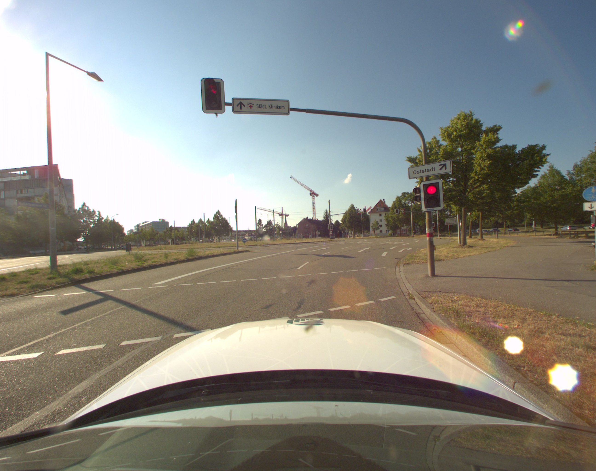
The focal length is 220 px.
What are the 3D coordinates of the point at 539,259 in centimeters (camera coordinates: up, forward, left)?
(-104, 950, -1011)

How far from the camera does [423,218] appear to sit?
63287 mm

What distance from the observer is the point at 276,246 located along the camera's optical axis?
30102 millimetres

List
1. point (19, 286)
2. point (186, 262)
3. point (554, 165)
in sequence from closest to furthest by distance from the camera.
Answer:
point (19, 286)
point (186, 262)
point (554, 165)

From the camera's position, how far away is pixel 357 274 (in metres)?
8.52

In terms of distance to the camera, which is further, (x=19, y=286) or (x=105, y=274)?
(x=105, y=274)

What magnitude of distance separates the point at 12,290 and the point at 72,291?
1.94m

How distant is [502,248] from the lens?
14962 mm

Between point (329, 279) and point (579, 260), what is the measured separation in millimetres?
9687

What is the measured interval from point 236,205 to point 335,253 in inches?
435

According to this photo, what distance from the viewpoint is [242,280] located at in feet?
25.4

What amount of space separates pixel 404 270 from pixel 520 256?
6329 mm

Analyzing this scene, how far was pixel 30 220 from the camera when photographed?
147 feet

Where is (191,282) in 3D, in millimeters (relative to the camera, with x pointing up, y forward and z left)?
(-1594, 7462, 3695)

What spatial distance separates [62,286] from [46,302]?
2.41 metres

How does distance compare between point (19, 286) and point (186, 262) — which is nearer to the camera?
point (19, 286)

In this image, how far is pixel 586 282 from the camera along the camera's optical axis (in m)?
5.48

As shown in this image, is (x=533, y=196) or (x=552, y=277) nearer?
(x=552, y=277)

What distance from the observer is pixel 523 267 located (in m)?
7.88

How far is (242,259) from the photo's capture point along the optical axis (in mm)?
14742

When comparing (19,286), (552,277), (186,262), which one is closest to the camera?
(552,277)

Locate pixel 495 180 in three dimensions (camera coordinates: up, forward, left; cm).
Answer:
(384, 1610, -1393)

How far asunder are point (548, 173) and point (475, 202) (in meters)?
21.4
